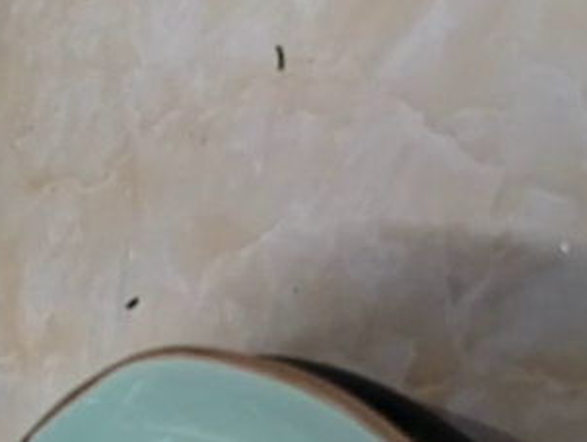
### Give an estimate of the distance between the point at x=389, y=339 and the point at x=483, y=400. Report lengths in mm.
28

### Which one is more distant from the lens: the point at x=483, y=400 or the point at x=65, y=328?
point at x=65, y=328

### Let me check the distance from the point at x=426, y=154 to the point at x=65, y=328. Report lengths in mm.
144

